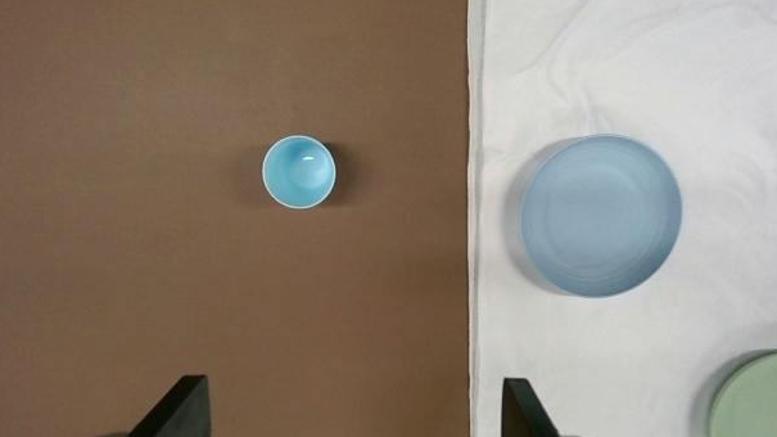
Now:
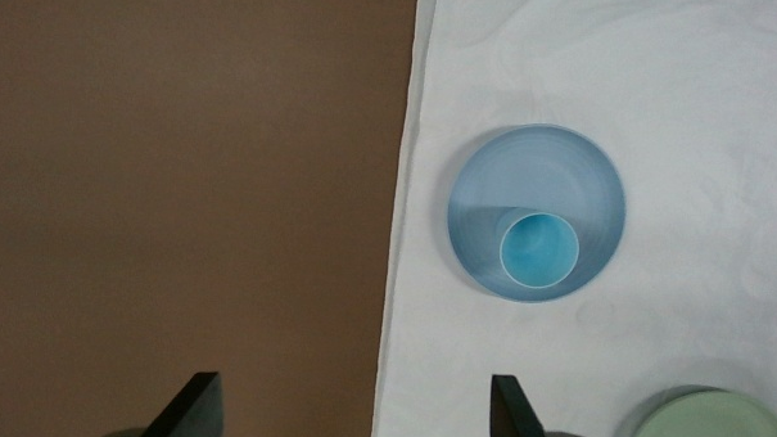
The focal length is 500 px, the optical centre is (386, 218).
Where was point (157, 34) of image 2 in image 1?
[230, 99]
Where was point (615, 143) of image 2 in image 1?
[661, 141]
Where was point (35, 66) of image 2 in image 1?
[119, 144]
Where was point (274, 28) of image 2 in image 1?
[339, 80]
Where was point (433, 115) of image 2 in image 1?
[494, 139]
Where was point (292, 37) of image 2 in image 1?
[356, 86]
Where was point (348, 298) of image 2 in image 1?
[435, 317]
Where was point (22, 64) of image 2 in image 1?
[107, 144]
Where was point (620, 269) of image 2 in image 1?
[680, 254]
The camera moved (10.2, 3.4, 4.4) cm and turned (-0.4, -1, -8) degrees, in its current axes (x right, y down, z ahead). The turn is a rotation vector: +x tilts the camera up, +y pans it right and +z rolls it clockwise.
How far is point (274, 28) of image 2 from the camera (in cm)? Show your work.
Same point in image 1: (339, 80)
Lens distortion: small
Without the rotation = (339, 80) rotated by (0.4, 1, 8) degrees = (368, 72)
Shift in x = 368 - 274 = 94 px
Pixels from centre = 368 - 386 = -18 px
Depth = (focal length * move right - pixels from centre * move ahead) / shift = (500 * 10.2 - (-18) * 4.4) / 94 = (5100 - (-79.2)) / 94 = 5179.2 / 94 = 55.1 cm
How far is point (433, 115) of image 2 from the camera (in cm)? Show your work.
Same point in image 1: (494, 139)
Lens distortion: small
Without the rotation = (494, 139) rotated by (0.4, 1, 8) degrees = (514, 152)
Shift in x = 514 - 433 = 81 px
Pixels from centre = 514 - 386 = 128 px
Depth = (focal length * move right - pixels from centre * move ahead) / shift = (500 * 10.2 - 128 * 4.4) / 81 = (5100 - 563.2) / 81 = 4536.8 / 81 = 56.0 cm
